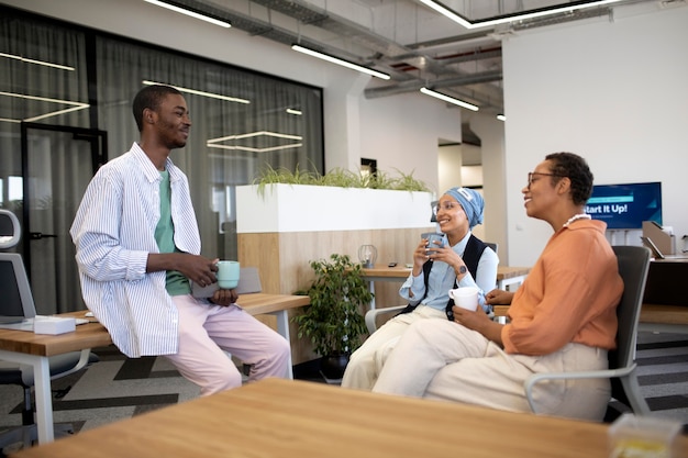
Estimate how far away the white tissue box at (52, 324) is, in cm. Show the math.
Opposite edges: (33, 325), (76, 326)
Real size ≈ 14.2 cm
Size in the image = sqrt((76 - 33)^2 + (326 - 325)^2) = 43 px
Focal length ≈ 640 px
Distance from the camera = focal length * real size / size in the image = 640 * 14.2 / 43 = 211.3 cm
